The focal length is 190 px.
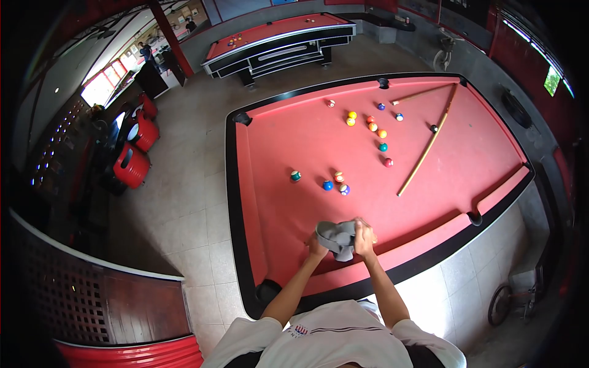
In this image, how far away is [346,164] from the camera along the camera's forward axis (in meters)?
0.855

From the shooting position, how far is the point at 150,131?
7.728 feet

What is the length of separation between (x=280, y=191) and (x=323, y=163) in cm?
24.1

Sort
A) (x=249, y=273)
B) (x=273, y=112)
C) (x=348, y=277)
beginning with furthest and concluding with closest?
1. (x=273, y=112)
2. (x=249, y=273)
3. (x=348, y=277)

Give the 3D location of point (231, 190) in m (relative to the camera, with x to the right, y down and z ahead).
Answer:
(-0.314, 0.021, 0.861)

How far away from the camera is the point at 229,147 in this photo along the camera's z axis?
98.5cm

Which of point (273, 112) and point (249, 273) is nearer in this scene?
point (249, 273)

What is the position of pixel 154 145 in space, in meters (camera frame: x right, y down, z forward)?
(-2.324, -0.664, 2.358)

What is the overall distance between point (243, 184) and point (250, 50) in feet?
6.641

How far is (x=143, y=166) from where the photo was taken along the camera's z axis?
81.83 inches

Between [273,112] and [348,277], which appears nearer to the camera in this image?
[348,277]

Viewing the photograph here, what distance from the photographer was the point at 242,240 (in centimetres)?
74.0

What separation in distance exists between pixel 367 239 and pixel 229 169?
73.3 centimetres

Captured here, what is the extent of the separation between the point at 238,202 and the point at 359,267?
0.583 metres

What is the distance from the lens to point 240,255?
2.332ft

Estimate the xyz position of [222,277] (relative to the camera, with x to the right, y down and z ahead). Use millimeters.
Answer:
(-647, 793, 1410)

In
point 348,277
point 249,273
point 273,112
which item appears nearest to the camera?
point 348,277

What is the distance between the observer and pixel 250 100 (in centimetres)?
246.1

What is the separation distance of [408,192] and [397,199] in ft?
0.218

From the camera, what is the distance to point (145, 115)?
7.734ft

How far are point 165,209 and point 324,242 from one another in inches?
80.26

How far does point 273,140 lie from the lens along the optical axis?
3.225 ft
